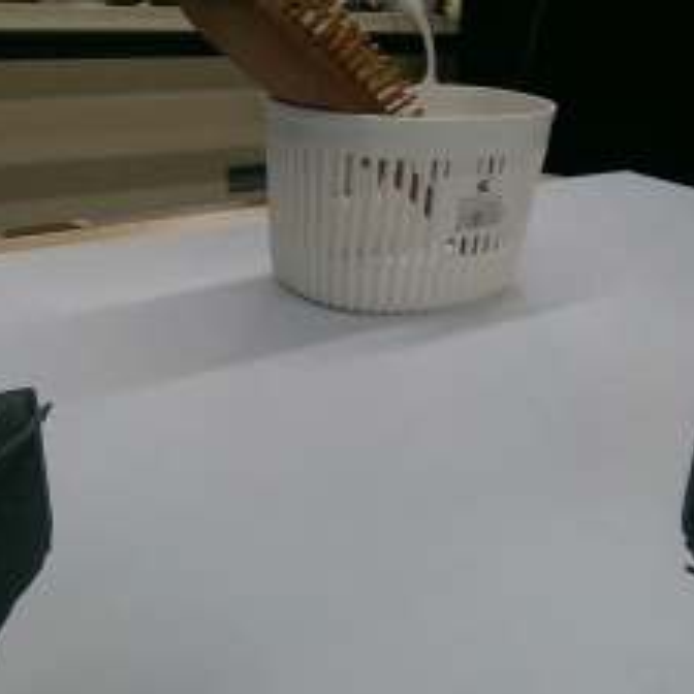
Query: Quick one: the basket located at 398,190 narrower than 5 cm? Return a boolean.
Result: False
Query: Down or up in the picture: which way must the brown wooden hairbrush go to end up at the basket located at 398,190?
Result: Down
